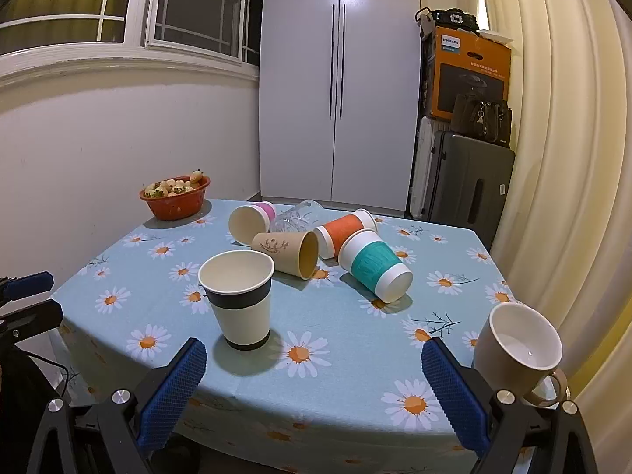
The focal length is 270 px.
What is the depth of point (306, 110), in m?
1.477
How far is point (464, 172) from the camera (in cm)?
101.6
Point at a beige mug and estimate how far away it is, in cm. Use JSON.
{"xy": [528, 342], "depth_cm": 23.3}
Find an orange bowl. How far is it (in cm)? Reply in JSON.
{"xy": [167, 208], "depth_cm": 53.9}
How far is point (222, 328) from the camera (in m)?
0.268
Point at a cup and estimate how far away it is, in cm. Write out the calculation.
Position in the image: (236, 279)
Edge pixels: (230, 345), (237, 250)
Span in pixels = √((237 − 230)² + (345 − 250)²) = 95 px
Physical span ≈ 10.3 cm
Depth = focal length × physical span ÷ span in pixels = 270 × 10.3 ÷ 95 = 29.3 cm
